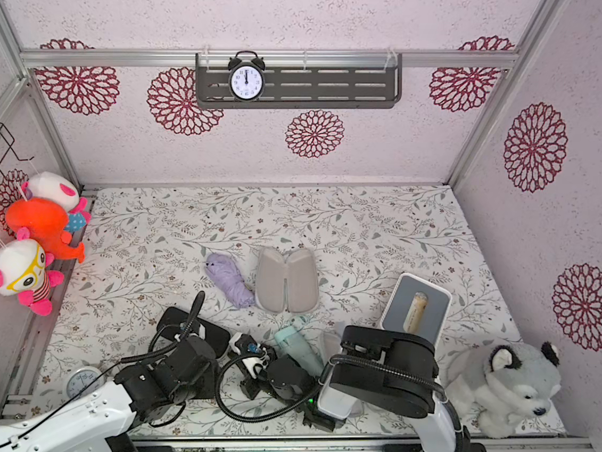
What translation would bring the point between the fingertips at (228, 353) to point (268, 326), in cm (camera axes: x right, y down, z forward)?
9.4, -4.7, 5.4
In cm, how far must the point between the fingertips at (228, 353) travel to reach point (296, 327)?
17.3
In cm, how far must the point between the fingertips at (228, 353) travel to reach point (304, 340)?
17.6
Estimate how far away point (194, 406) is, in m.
0.831
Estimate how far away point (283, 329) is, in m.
0.928
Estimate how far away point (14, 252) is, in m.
0.816
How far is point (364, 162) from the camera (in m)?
1.229
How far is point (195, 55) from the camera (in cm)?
91.3
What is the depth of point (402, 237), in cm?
111.7
